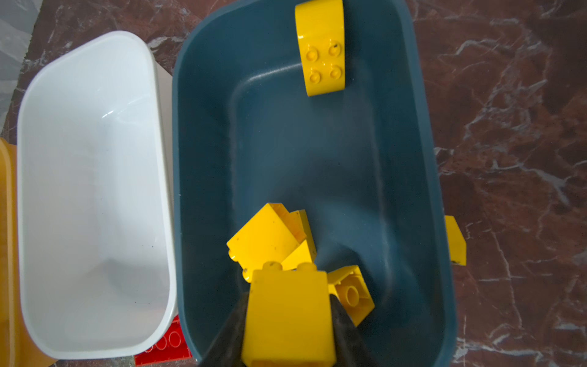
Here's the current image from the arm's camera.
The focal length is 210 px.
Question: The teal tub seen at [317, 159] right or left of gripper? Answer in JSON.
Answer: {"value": "right"}

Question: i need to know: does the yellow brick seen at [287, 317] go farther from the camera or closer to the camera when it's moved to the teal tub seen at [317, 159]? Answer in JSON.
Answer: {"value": "farther"}

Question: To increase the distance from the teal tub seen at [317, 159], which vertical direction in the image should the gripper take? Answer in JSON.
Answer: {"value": "down"}

